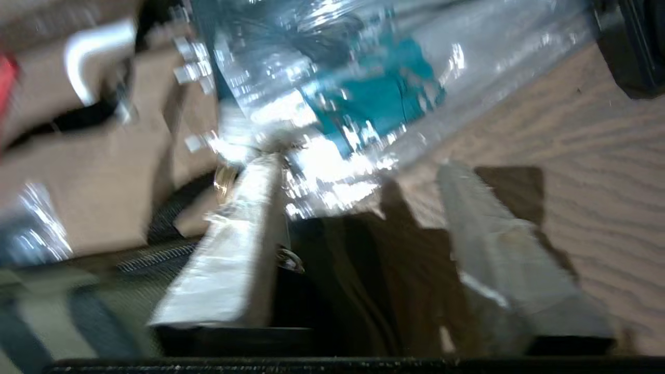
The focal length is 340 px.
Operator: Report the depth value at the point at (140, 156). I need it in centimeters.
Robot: It's about 33.6 cm away.
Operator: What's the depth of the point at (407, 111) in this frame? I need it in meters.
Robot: Approximately 0.270 m.
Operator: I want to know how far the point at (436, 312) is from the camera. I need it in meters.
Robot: Looks like 0.264 m.
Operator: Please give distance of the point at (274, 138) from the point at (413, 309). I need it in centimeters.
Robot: Approximately 18.0 cm.
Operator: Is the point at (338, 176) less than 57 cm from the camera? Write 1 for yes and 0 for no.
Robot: 1
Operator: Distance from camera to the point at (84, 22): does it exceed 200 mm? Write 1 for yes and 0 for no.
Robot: 1
